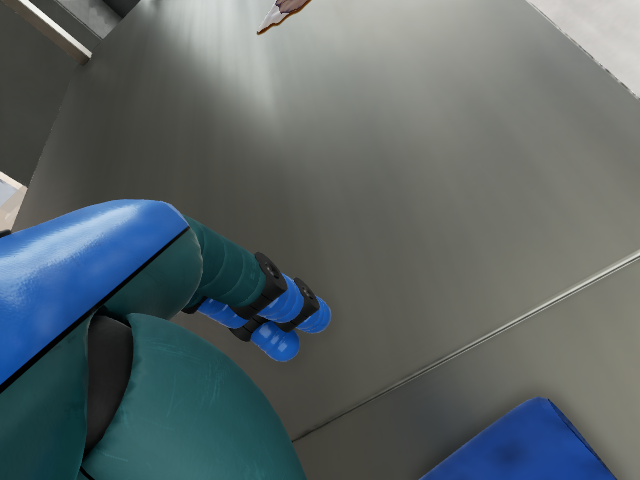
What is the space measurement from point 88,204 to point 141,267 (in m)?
0.552

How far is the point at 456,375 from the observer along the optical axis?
21.3 cm

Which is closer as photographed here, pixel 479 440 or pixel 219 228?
pixel 479 440

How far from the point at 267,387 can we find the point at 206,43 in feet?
1.595

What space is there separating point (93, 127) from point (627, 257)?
73.3cm

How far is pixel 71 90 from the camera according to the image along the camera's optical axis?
1019 millimetres

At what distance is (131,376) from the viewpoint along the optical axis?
7.9 centimetres

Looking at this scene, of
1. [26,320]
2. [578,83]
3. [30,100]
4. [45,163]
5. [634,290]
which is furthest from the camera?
[30,100]

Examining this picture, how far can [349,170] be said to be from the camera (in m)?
0.329

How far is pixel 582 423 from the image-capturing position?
17.6cm

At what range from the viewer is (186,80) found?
2.025 ft

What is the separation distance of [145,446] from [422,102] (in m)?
0.276

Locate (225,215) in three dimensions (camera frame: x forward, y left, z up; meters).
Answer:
(0.396, 0.067, 0.017)

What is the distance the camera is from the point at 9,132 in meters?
1.694

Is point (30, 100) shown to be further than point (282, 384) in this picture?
Yes

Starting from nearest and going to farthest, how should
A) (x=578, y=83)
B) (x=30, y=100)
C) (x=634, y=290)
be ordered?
1. (x=634, y=290)
2. (x=578, y=83)
3. (x=30, y=100)

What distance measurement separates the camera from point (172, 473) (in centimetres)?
7.9

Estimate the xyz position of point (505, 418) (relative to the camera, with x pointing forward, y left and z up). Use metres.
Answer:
(0.181, -0.060, -0.058)

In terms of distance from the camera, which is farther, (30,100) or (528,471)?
(30,100)

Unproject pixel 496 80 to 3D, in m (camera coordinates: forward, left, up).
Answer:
(0.288, -0.092, 0.083)

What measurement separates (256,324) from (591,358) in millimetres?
116

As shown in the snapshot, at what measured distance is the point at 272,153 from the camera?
400mm

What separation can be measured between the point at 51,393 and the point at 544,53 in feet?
0.909
